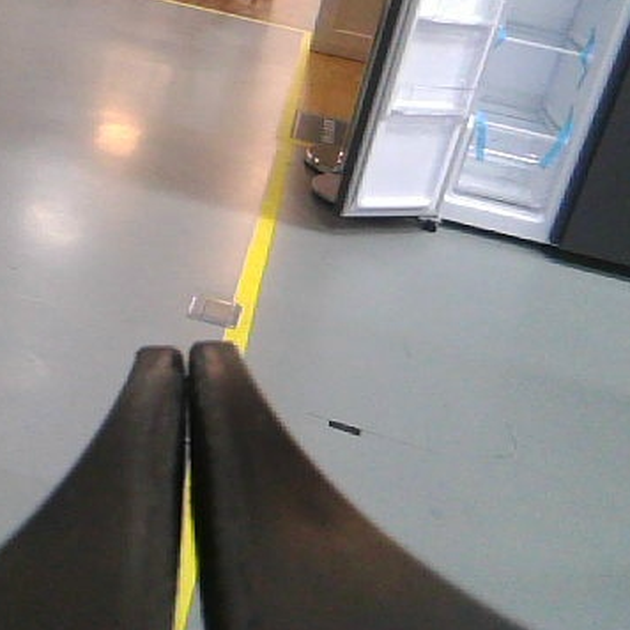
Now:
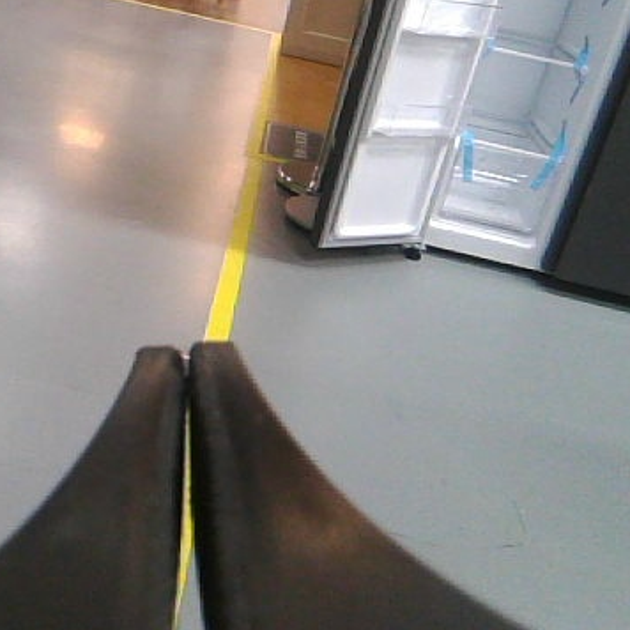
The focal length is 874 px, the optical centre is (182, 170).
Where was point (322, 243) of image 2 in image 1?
[345, 212]
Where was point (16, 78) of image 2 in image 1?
[64, 68]
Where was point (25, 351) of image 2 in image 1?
[81, 291]
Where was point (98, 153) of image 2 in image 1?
[139, 134]
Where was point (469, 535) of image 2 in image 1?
[465, 447]
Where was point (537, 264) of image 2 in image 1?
[544, 237]
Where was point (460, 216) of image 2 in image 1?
[473, 193]
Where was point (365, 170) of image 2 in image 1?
[384, 146]
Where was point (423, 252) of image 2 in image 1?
[439, 224]
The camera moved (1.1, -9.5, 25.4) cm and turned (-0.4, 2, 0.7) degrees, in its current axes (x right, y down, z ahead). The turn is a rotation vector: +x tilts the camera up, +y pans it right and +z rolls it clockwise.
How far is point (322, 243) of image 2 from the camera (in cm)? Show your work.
Same point in image 1: (345, 212)
Lens distortion: small
Without the rotation = (345, 212) rotated by (0.4, -2, -0.7) degrees = (314, 204)
Disparity in y = 204 − 243 = -39 px
Pixels from centre = 204 − 170 = 34 px
Depth = (focal length × move down − pixels from centre × move ahead) / disparity = (874 × (-9.5) − 34 × 25.4) / (-39) = (-8303 − 863.6) / (-39) = -9166.6 / (-39) = 235.0 cm
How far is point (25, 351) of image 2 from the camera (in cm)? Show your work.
Same point in image 1: (81, 291)
Lens distortion: small
Without the rotation = (81, 291) rotated by (0.4, -2, -0.7) degrees = (52, 287)
Disparity in y = 287 − 351 = -64 px
Pixels from centre = 287 − 170 = 117 px
Depth = (focal length × move down − pixels from centre × move ahead) / disparity = (874 × (-9.5) − 117 × 25.4) / (-64) = (-8303 − 2971.8) / (-64) = -11274.8 / (-64) = 176.2 cm
